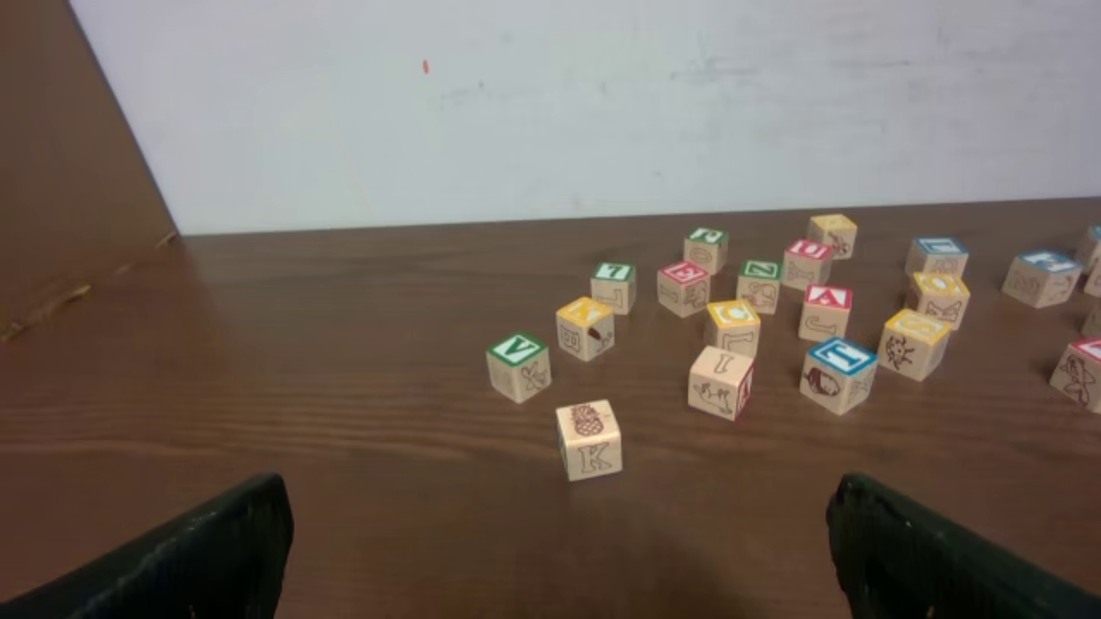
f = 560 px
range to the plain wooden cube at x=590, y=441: 29.1 cm
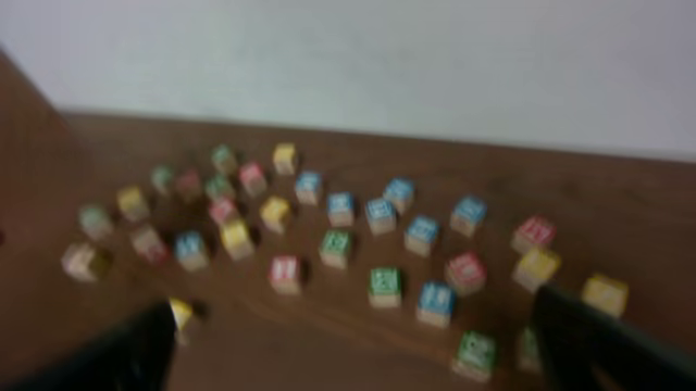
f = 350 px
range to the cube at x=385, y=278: 39.4 cm
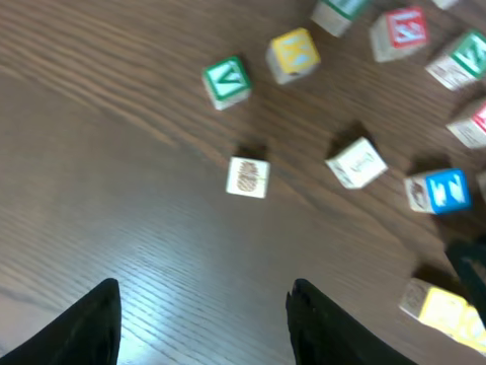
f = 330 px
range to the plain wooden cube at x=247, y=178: 26.8 cm
